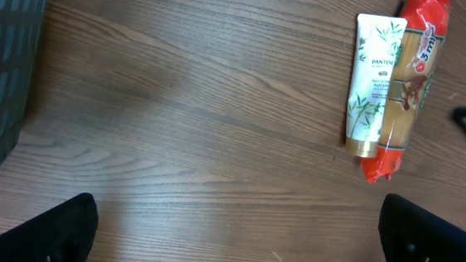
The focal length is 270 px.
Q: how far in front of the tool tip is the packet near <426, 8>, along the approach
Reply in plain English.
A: The packet near <426, 8> is 337 millimetres ahead.
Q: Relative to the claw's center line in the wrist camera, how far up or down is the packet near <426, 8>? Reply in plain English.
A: Estimate: 40 millimetres up.
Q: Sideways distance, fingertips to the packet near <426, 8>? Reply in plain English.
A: Around 276 millimetres right.
